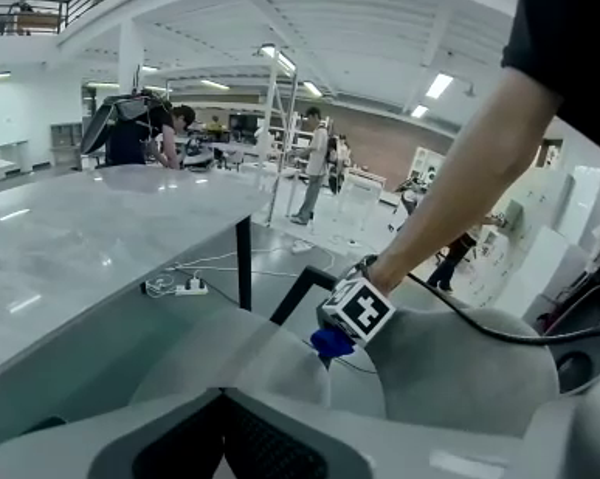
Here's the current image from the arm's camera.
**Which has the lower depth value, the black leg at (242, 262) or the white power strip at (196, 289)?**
The black leg.

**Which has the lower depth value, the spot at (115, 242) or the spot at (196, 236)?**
The spot at (115, 242).

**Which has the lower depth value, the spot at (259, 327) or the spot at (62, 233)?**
The spot at (62, 233).

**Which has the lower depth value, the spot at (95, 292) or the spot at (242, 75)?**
The spot at (95, 292).

